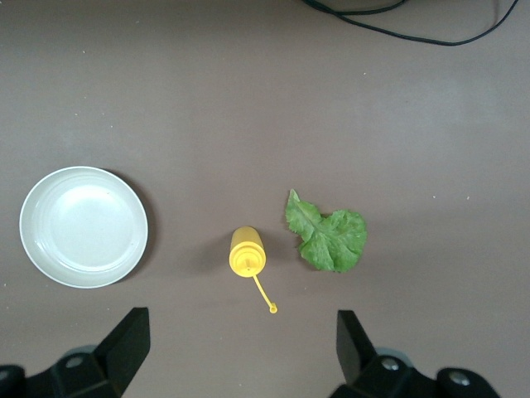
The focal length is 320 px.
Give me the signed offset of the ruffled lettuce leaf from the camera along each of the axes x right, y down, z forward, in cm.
(10.7, 6.1, 55.1)

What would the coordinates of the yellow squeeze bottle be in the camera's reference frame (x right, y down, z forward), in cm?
(-2.4, 6.6, 40.6)

